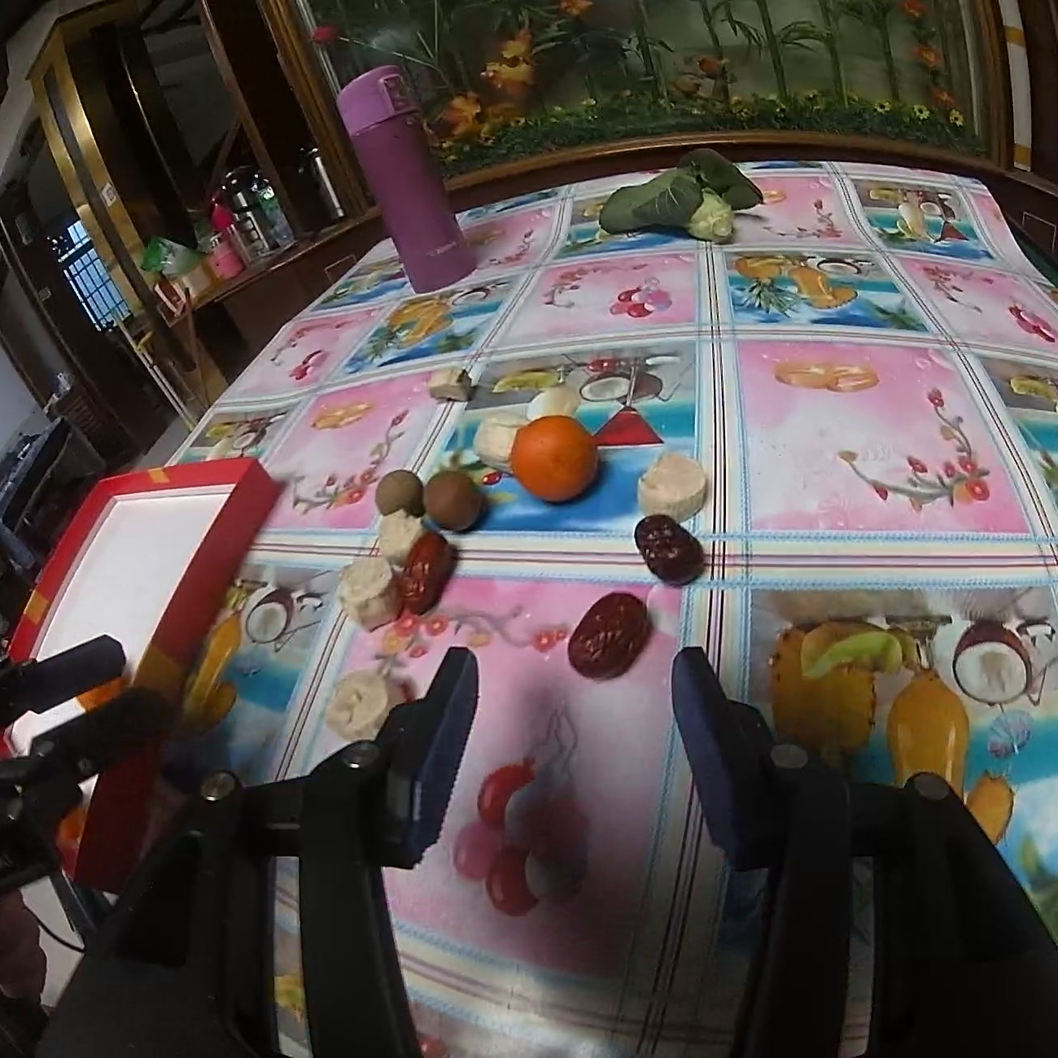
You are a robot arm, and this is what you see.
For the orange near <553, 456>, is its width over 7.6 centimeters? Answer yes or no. no
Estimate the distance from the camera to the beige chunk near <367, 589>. 17.6 centimeters
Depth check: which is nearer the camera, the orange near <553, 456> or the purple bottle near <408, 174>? the orange
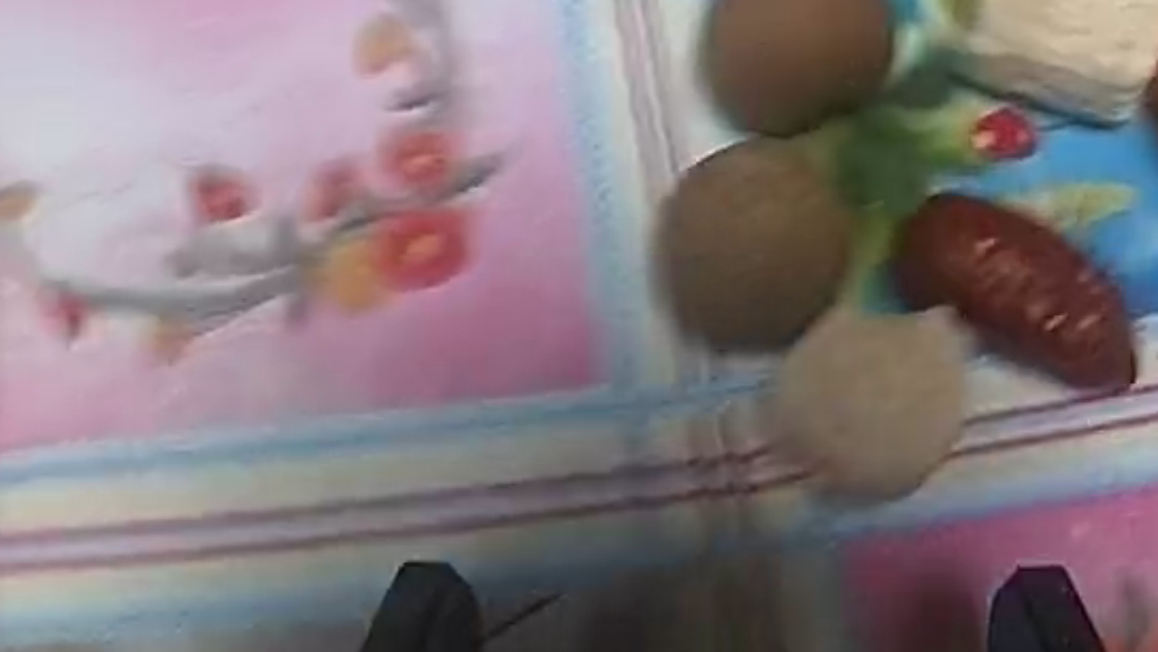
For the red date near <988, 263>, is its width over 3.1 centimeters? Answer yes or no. no
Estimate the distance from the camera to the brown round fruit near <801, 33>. 16.1 centimeters
